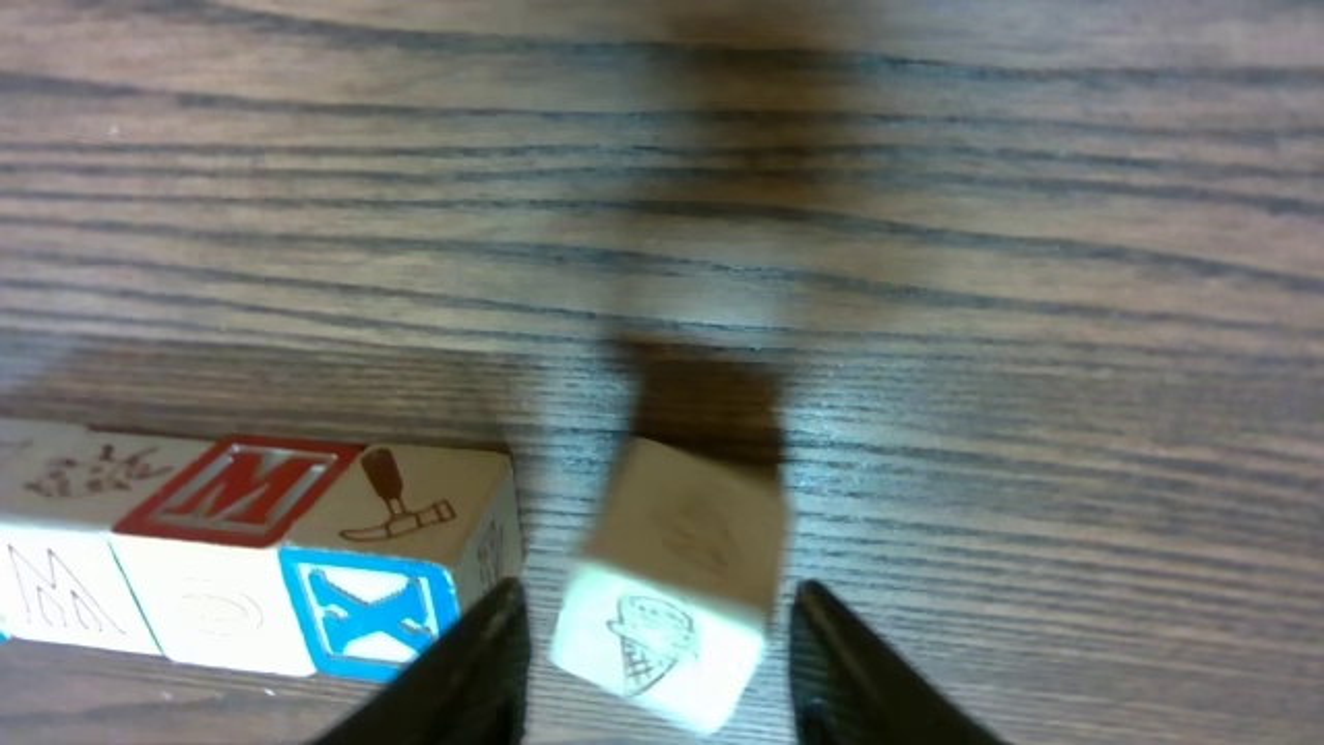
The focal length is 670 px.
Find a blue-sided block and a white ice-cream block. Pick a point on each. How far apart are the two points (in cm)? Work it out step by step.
Blue-sided block: at (375, 601), depth ≈ 10.8 cm
White ice-cream block: at (669, 603), depth ≈ 9.4 cm
Difference across the image ≈ 4.7 cm
Depth difference = 10.8 − 9.4 = 1.4 cm
Distance = √(difference across the image² + depth difference²) = √(4.7² + 1.4²) = 4.9 cm
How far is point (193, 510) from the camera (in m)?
0.115
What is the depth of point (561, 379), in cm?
11.9
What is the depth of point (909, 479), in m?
0.120
